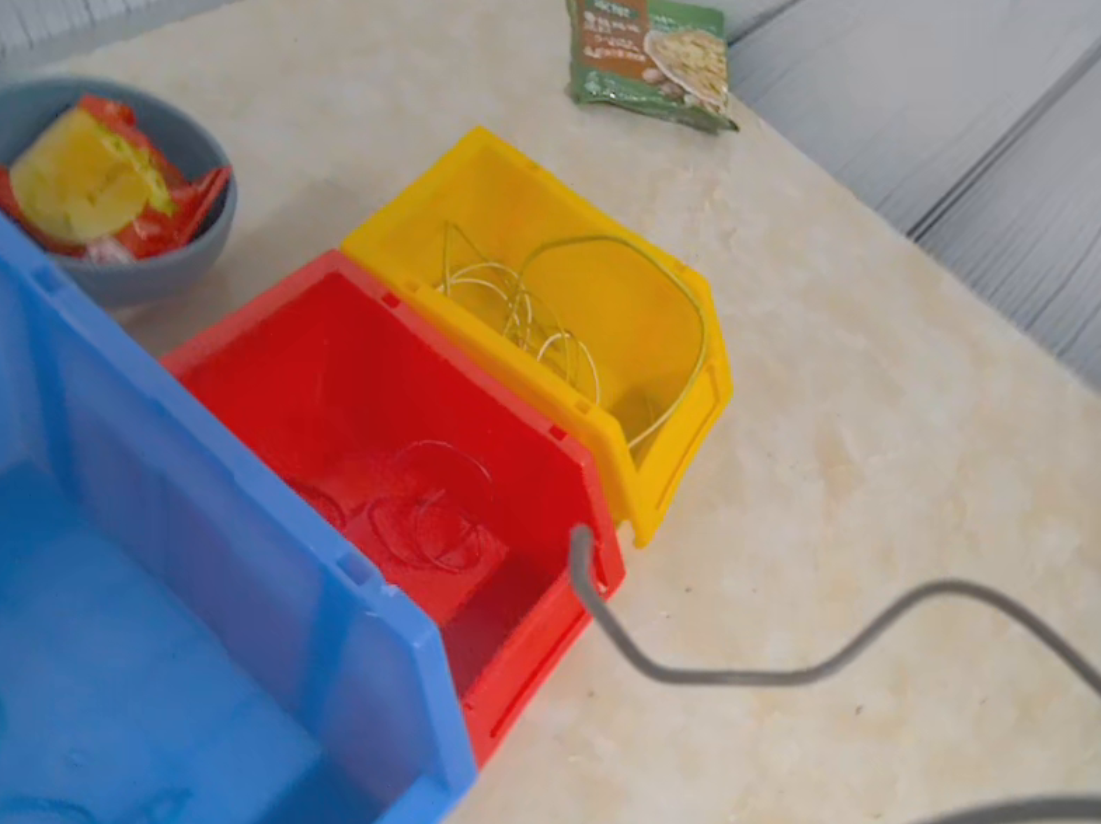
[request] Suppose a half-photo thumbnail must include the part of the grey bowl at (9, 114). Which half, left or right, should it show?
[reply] left
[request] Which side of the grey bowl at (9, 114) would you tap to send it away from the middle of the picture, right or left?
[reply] right
